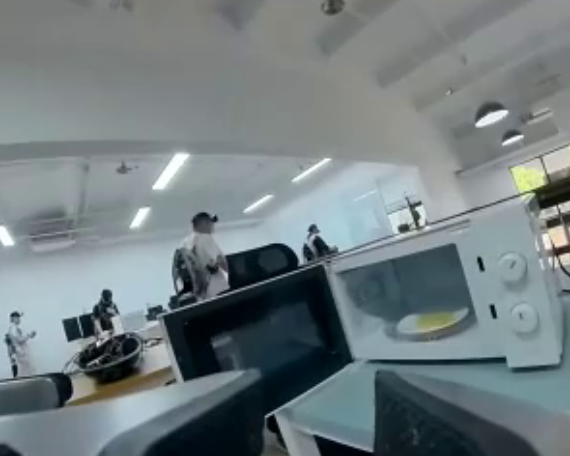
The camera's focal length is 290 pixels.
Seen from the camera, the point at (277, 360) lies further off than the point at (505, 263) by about 22 cm.
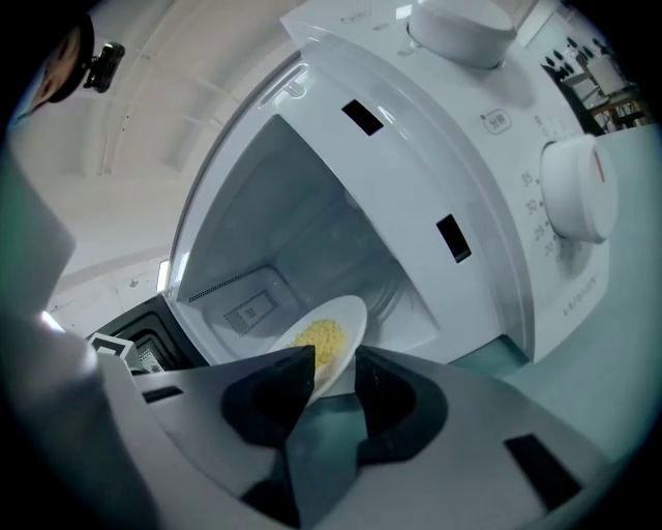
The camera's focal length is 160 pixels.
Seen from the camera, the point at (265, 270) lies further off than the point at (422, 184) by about 32 cm.
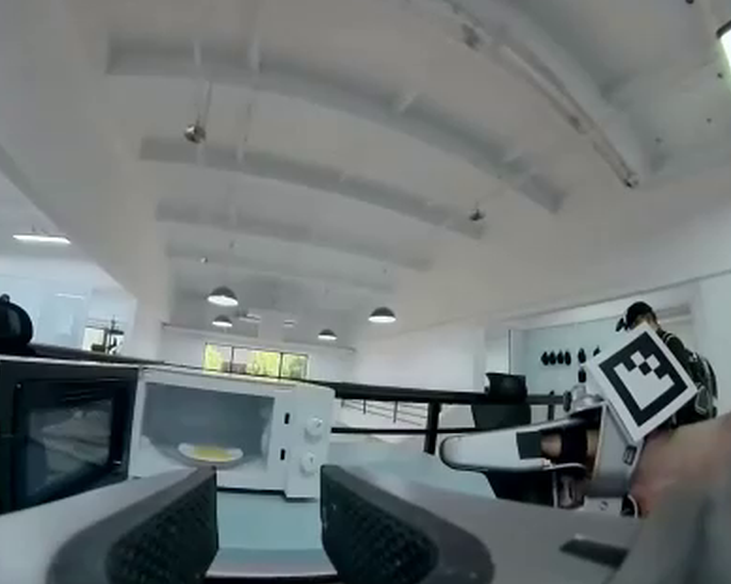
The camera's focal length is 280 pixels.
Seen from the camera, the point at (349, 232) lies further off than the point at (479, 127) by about 190 cm.
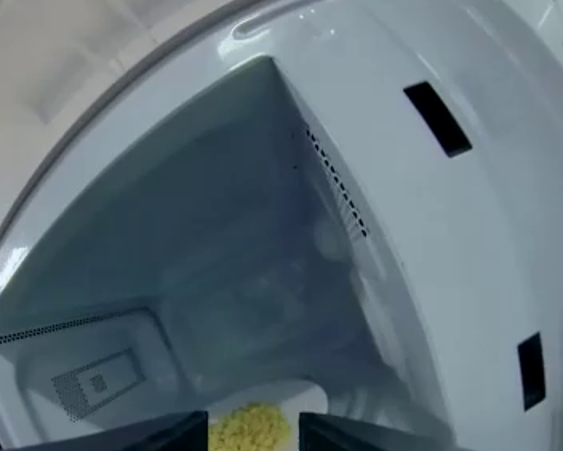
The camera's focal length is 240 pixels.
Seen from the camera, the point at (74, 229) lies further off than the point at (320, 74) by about 2 cm.
